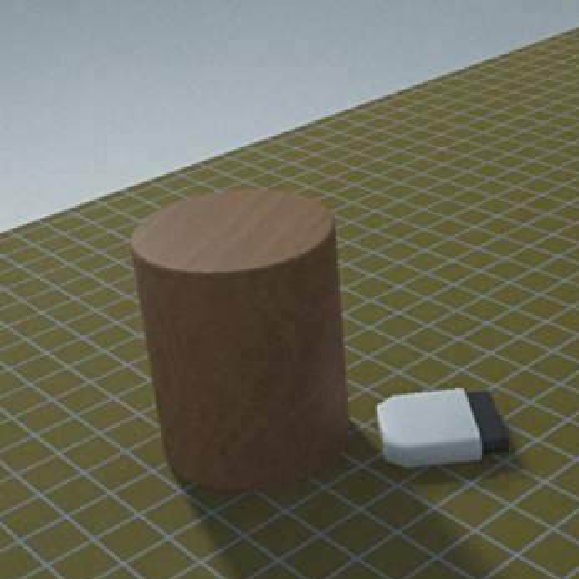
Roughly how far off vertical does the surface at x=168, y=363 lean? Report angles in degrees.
0 deg.

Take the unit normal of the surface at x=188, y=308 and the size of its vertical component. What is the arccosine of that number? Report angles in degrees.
90 deg.

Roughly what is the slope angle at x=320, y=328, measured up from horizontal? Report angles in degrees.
90 deg.

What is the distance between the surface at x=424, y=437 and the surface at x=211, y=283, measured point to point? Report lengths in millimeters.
86 mm.

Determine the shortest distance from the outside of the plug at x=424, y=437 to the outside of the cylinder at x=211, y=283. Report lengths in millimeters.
9 mm.

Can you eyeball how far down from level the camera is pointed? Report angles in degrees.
27 deg.

